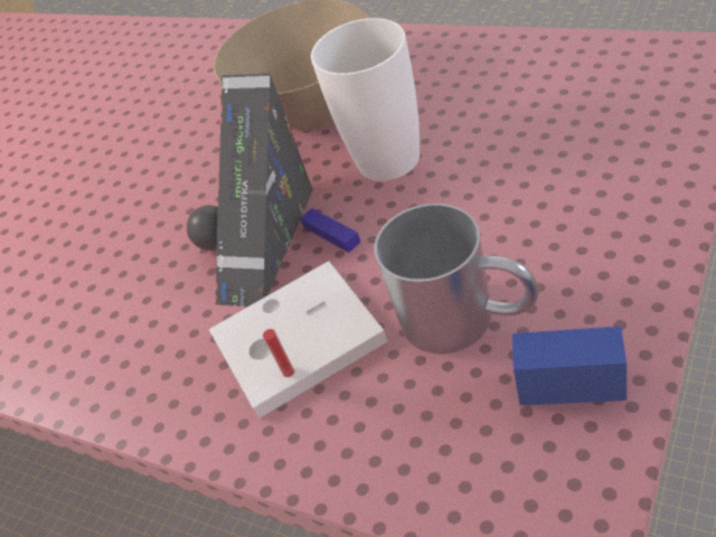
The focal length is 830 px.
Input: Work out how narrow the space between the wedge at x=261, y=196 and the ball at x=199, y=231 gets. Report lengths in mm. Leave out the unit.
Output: 7
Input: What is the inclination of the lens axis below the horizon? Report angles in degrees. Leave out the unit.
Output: 45
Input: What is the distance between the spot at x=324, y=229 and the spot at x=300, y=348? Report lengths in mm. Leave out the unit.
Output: 135
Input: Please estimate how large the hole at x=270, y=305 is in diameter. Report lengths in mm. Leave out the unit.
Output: 15
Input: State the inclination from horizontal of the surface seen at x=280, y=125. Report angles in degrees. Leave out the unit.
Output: 90
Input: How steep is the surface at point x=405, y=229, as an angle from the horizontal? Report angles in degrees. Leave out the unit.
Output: 89
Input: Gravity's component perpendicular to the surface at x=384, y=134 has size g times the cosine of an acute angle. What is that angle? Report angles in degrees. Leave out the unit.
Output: 85
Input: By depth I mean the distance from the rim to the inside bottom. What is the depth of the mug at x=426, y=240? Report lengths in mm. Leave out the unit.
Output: 87
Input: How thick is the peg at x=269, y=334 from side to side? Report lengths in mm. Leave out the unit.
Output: 10
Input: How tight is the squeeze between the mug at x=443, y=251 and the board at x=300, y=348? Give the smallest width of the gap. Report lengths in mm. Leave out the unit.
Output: 14
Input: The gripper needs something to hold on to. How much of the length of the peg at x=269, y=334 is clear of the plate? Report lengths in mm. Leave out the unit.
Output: 49
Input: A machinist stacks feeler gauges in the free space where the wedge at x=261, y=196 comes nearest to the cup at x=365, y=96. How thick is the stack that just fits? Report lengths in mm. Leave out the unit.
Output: 38
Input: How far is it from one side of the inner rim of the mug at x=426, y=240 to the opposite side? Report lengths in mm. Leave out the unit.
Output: 74
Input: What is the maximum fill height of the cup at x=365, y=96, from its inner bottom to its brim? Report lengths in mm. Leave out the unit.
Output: 126
